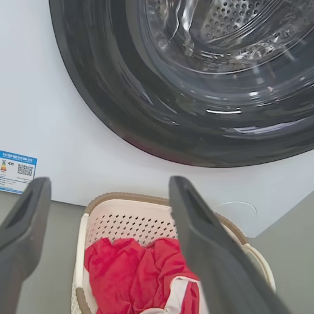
**Question:** What depth would a depth sensor at the camera report for the basket at (121, 218)?
A) 0.279m
B) 0.520m
**Answer:** B

**Question:** Checking: how far is point (185, 134) from my camera right now?
A) 0.099m
B) 0.209m
C) 0.441m
D) 0.932m
**Answer:** C

**Question:** Of the two, point (71, 267) and point (218, 125), which one is farther back?
A) point (218, 125)
B) point (71, 267)
**Answer:** B

**Question:** Tell me how far it is between the basket at (121, 218) and point (236, 186).
A) 0.466m
B) 2.104m
C) 0.990m
D) 0.219m
**Answer:** D

**Question:** Compared with point (107, 3), is point (175, 263) farther from the camera?
A) No
B) Yes
**Answer:** B

**Question:** Find the depth of point (71, 162).
A) 0.872m
B) 0.498m
C) 2.676m
D) 1.528m
**Answer:** B

**Question:** I'd like the distance from the camera to point (236, 186).
A) 2.276m
B) 0.569m
C) 1.138m
D) 4.549m
**Answer:** B

**Question:** Distance from point (175, 263) to point (71, 162)?
A) 0.114m
B) 0.242m
**Answer:** B

